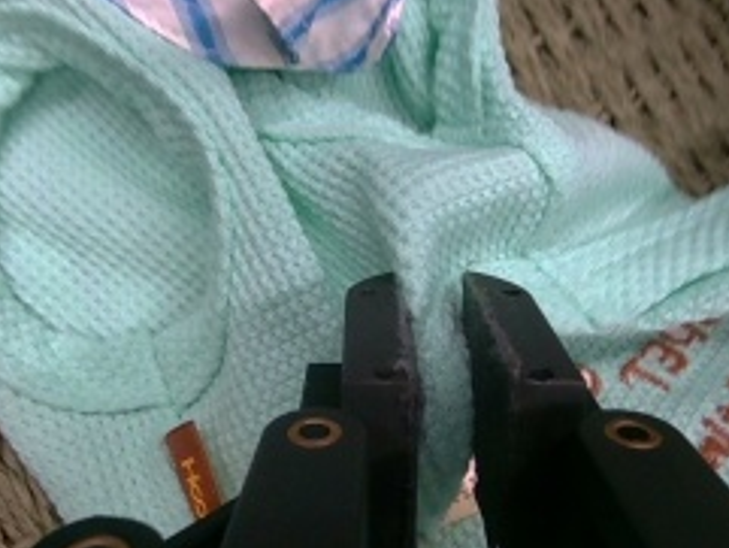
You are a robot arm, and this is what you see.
What depth would a depth sensor at the camera report for the point at (385, 98) in m?
Around 0.129 metres
The point at (297, 476) and the point at (316, 301): which one is nearer to the camera?
The point at (297, 476)
Is the point at (7, 280) more in the foreground than the point at (561, 207)? Reply YES or NO.
NO
Distance from the point at (297, 476) to the point at (316, 301) in m?
Around 0.039 metres
